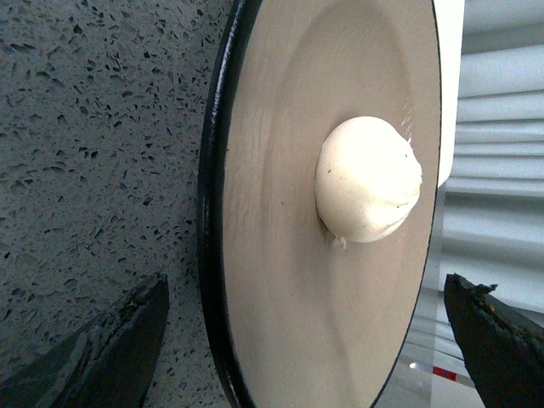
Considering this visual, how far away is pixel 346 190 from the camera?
135 mm

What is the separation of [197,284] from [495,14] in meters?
0.570

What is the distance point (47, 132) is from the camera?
84 mm

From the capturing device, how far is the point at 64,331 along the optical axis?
0.300 ft

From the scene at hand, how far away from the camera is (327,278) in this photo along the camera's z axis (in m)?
0.174

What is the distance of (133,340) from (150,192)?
47mm

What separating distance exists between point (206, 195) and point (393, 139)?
0.102 m

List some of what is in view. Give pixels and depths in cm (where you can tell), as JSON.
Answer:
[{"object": "plate", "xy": [273, 255]}, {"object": "bun", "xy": [366, 180], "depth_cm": 13.3}]

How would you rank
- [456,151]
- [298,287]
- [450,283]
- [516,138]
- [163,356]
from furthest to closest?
[456,151]
[516,138]
[298,287]
[163,356]
[450,283]

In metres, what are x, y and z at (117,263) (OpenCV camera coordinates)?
(-0.047, 0.017, 0.102)

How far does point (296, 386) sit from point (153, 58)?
118mm

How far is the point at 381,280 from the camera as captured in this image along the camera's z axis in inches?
8.32

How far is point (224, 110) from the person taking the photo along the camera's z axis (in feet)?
0.213

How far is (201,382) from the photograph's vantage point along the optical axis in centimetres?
13.6

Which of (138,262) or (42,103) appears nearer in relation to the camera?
(42,103)

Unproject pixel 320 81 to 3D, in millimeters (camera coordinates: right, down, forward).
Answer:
(21, -55, 145)

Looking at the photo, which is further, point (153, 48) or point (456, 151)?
point (456, 151)

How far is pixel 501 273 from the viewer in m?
0.562
